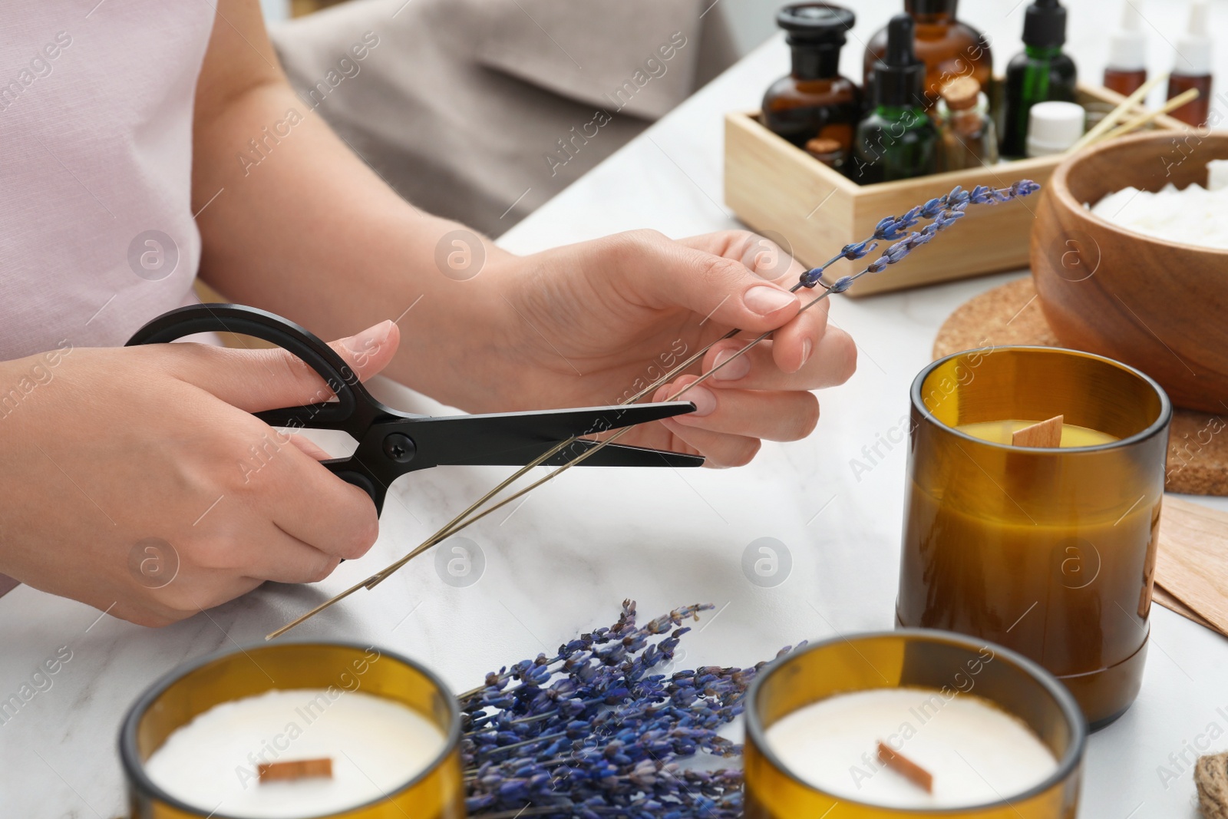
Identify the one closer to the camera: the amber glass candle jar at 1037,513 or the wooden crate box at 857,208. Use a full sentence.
Between the amber glass candle jar at 1037,513 and the wooden crate box at 857,208, the one closer to the camera is the amber glass candle jar.
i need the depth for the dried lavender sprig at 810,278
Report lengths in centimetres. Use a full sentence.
In camera coordinates, the dried lavender sprig at 810,278 has a depth of 54.4 centimetres.
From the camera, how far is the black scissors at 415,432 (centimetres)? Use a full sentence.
The depth of the black scissors at 415,432 is 51.9 centimetres.
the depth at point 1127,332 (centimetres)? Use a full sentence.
The camera is separated from point 1127,332 by 59.2 centimetres.
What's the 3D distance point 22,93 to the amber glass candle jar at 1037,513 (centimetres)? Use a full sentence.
From point 22,93 to the amber glass candle jar at 1037,513 it is 37.2 centimetres.
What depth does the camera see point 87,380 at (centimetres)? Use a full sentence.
The distance between the lens and point 87,380 is 51.3 centimetres.
